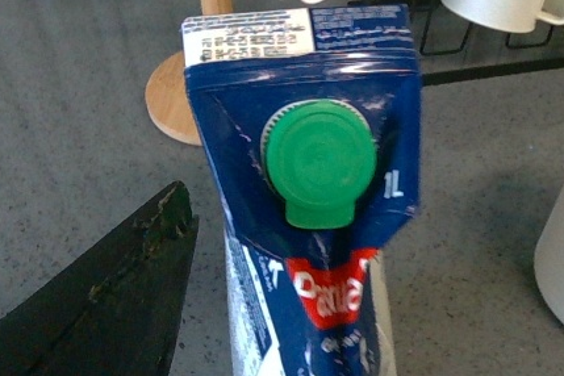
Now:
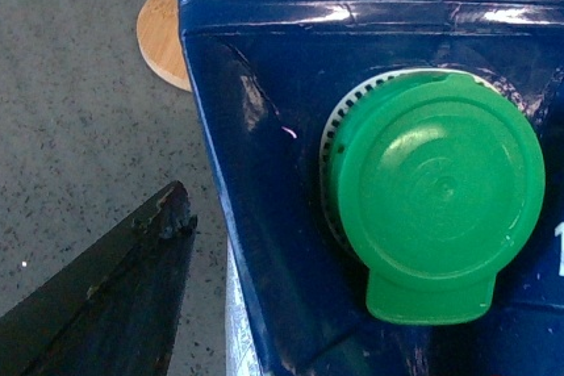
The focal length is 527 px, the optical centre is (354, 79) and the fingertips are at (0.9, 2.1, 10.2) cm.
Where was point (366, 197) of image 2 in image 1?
[282, 165]
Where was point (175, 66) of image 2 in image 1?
[178, 124]
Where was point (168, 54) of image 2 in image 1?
[173, 115]
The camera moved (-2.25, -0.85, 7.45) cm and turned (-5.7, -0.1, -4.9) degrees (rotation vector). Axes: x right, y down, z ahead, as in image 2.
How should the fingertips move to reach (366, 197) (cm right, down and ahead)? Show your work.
Same point in image 1: (282, 165)
Lens distortion: small
With the camera's turn undone = (282, 165) rotated by (5.7, 0.1, 4.9) degrees = (279, 106)
Disparity in y = 106 - 197 = -91 px
Pixels from centre = 106 - 79 = 27 px
Depth = (focal length * move down - pixels from centre * move ahead) / disparity = (527 * (-0.85) - 27 * 7.45) / (-91) = (-447.95 - 201.15) / (-91) = -649.1 / (-91) = 7.1 cm
Right of the camera = (x - centre x) * depth / focal length = (366 - 354) * 7.1 / 527 = 0.2 cm
Down from the camera = (y - centre y) * depth / focal length = (197 - 79) * 7.1 / 527 = 1.6 cm
From the fingertips = (right, down, depth) - fingertips = (0.2, 1.6, 7.1) - (0.9, 2.1, 10.2) = (-0.7, -0.5, -3.1) cm
Between the fingers? no
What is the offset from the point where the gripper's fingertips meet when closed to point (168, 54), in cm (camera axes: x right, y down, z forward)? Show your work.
Same point in image 1: (173, 115)
Lens distortion: small
With the camera's turn undone = (173, 115) rotated by (5.7, 0.1, 4.9) degrees = (174, 47)
Disparity in y = 47 - 54 = -7 px, too small to triangulate
Depth by eye ~ 32.4 cm
Right of the camera = (x - centre x) * depth / focal length = (168 - 354) * 32.4 / 527 = -11.4 cm
Down from the camera = (y - centre y) * depth / focal length = (54 - 79) * 32.4 / 527 = -1.5 cm
From the fingertips = (right, down, depth) - fingertips = (-11.4, -1.5, 32.4) - (0.9, 2.1, 10.2) = (-12.3, -3.6, 22.2) cm
Between the fingers? no
